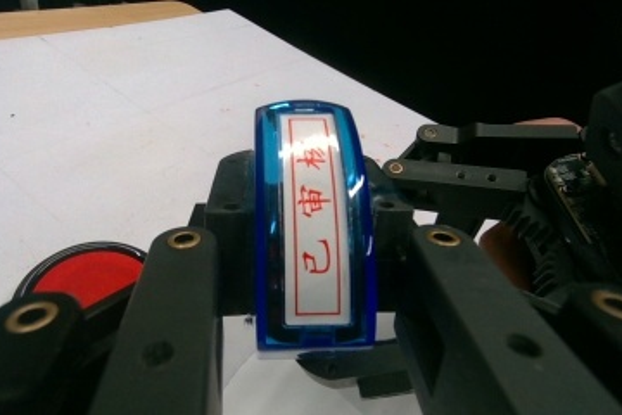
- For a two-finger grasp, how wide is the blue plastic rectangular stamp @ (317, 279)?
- 2.5 centimeters.
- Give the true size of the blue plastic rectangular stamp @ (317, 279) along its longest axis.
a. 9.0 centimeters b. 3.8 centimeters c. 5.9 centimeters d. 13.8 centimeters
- c
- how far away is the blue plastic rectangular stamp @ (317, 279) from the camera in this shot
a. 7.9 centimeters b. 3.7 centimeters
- a
